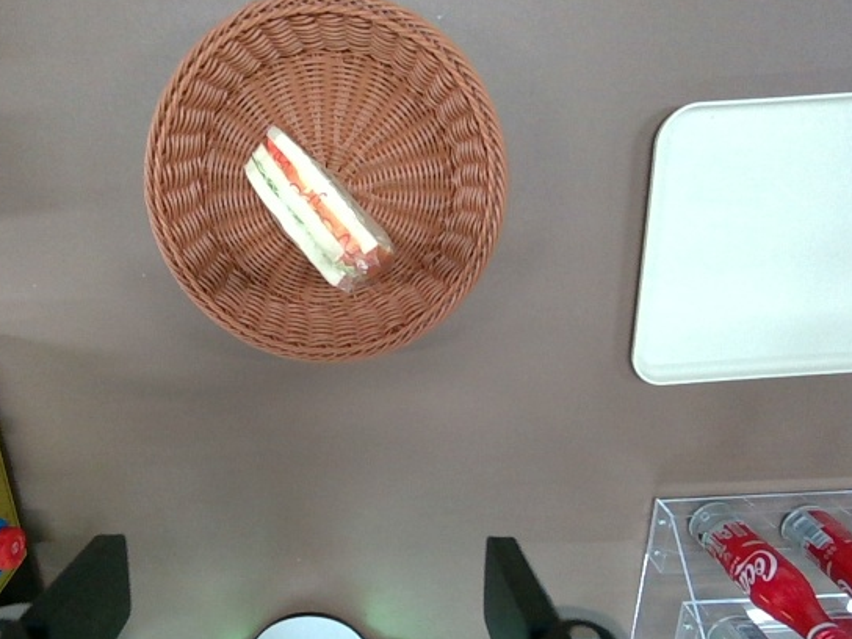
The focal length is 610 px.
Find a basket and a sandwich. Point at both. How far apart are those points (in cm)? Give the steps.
Basket: at (220, 279), depth ~ 53.8 cm
Sandwich: at (317, 209), depth ~ 45.6 cm
Gap in the image plane ~ 10.1 cm
Depth gap = 53.8 - 45.6 = 8.2 cm
Total distance = sqrt(gap in the image plane**2 + depth gap**2) = sqrt(10.1**2 + 8.2**2) = 13.0 cm
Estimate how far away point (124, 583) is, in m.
0.149
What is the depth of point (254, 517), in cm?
66.9
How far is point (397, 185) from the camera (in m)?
0.528
